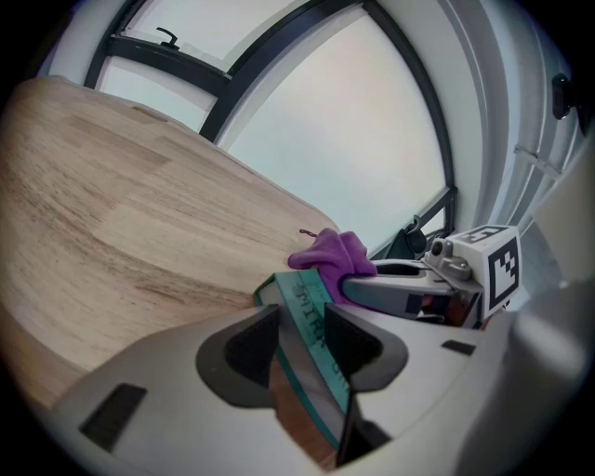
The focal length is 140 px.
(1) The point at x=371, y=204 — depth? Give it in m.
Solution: 0.907 meters.
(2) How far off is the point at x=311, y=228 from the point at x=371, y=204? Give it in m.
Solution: 0.774 meters.
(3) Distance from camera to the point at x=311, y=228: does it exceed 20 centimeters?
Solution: Yes.
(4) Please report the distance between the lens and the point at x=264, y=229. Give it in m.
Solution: 0.203 meters.
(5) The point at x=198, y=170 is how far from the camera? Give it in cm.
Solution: 17.3 centimeters.
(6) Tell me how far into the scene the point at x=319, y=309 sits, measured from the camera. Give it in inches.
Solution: 4.2 inches.
